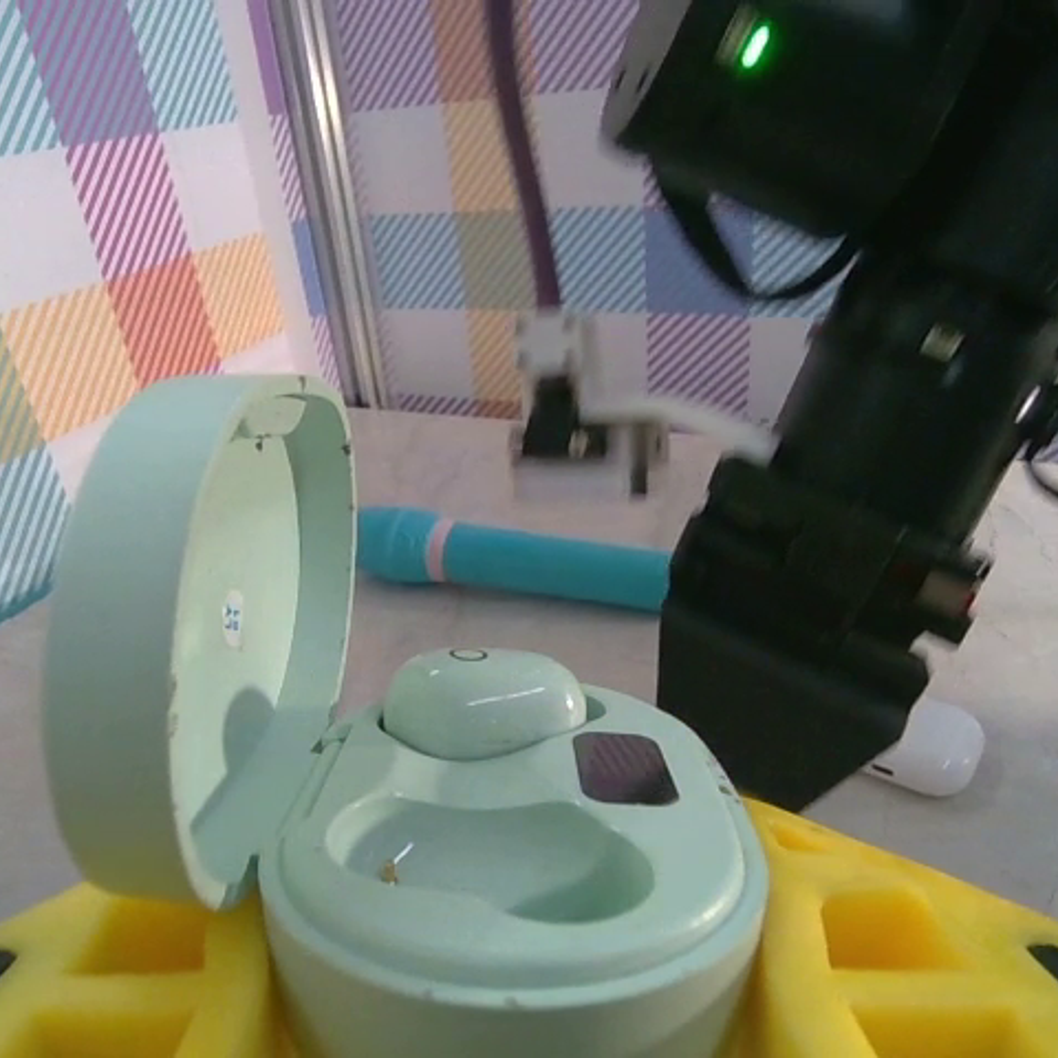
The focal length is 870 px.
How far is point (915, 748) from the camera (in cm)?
34.0
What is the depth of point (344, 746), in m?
0.08
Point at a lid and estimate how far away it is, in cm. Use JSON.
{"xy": [166, 583], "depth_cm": 4.8}
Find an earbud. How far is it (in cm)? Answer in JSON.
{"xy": [457, 704], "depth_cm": 8.1}
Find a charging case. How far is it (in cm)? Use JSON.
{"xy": [558, 893], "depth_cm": 6.2}
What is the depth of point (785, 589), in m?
0.20
